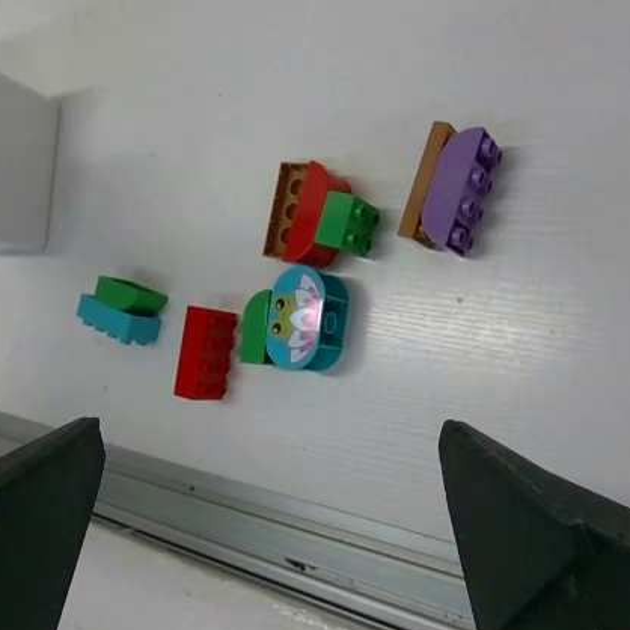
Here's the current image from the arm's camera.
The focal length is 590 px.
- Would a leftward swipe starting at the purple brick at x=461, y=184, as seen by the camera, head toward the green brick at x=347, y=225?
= yes
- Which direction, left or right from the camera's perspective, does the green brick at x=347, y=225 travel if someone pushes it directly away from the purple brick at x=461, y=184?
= left
